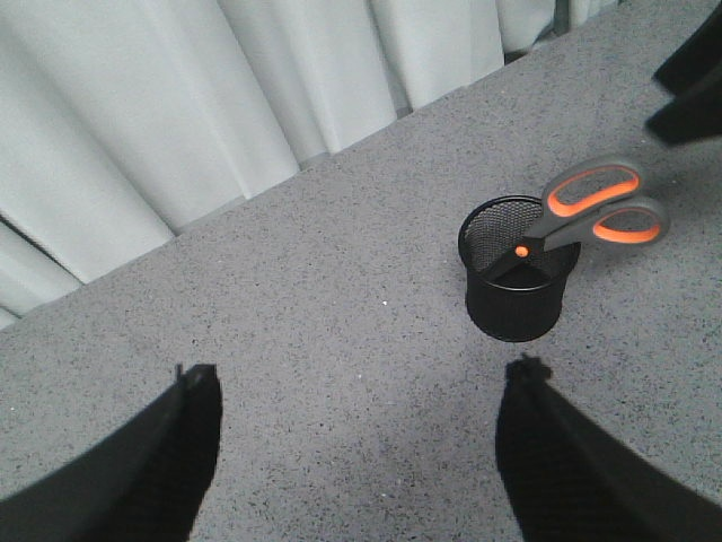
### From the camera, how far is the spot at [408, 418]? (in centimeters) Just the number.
46.1

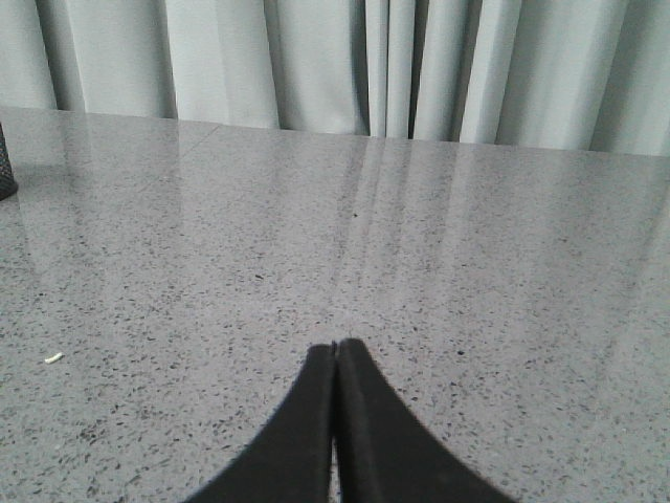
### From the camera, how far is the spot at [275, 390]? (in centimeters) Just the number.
22.8

